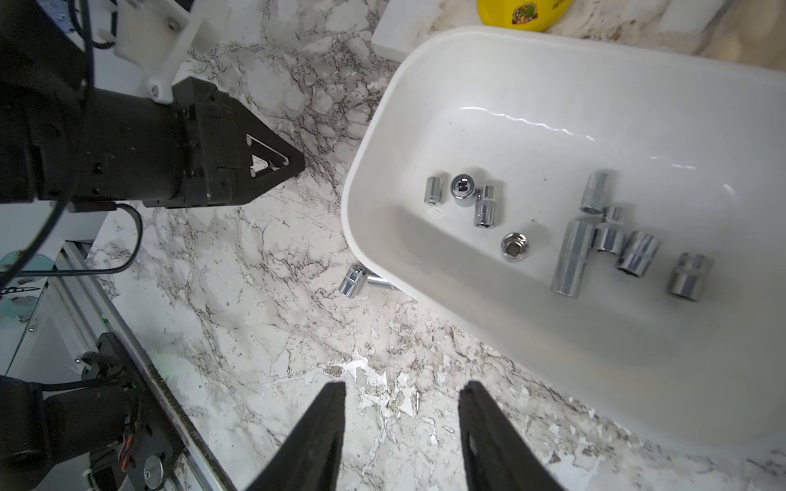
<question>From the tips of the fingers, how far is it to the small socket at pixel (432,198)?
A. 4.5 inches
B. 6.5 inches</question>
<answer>B</answer>
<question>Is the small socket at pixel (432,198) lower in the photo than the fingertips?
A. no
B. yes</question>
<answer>A</answer>
